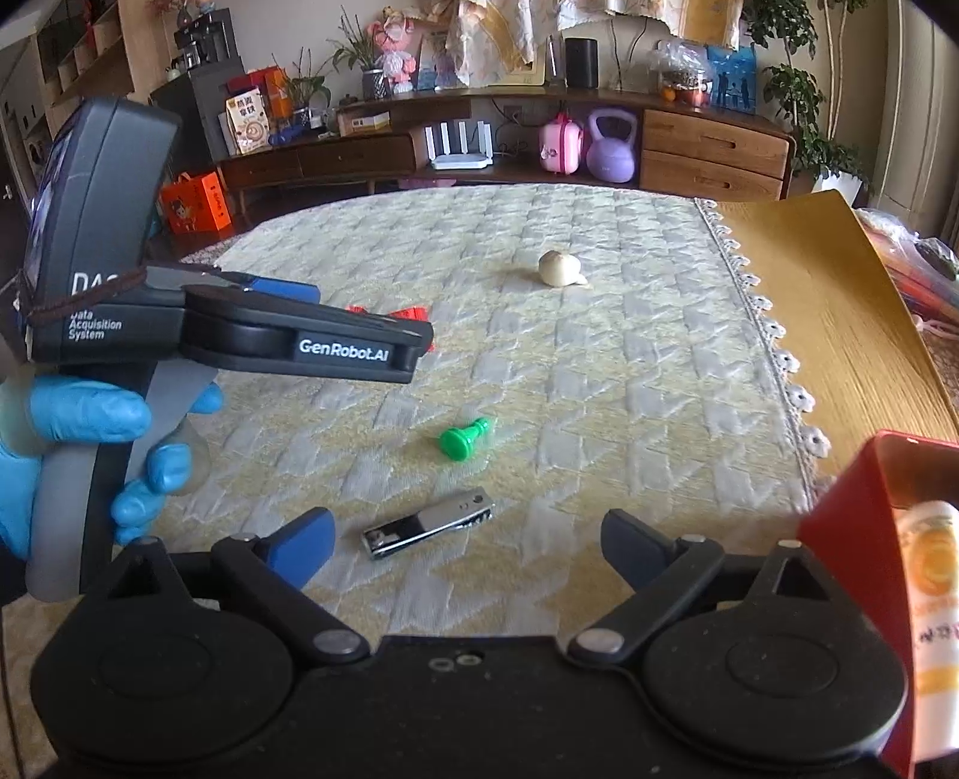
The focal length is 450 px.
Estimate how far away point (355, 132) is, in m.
1.54
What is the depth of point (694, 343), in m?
0.26
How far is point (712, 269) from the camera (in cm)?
31.9
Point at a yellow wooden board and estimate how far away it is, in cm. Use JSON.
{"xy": [840, 312], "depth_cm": 27.6}
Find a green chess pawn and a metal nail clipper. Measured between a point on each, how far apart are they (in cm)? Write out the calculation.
Green chess pawn: pixel (465, 438), depth ≈ 20.6 cm
Metal nail clipper: pixel (429, 525), depth ≈ 18.3 cm
Difference across the image ≈ 3.8 cm
Depth difference = 20.6 - 18.3 = 2.3 cm
Distance = sqrt(difference across the image^2 + depth difference^2) = sqrt(3.8^2 + 2.3^2) = 4.4 cm
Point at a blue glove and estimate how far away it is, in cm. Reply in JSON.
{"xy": [92, 410], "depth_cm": 9.8}
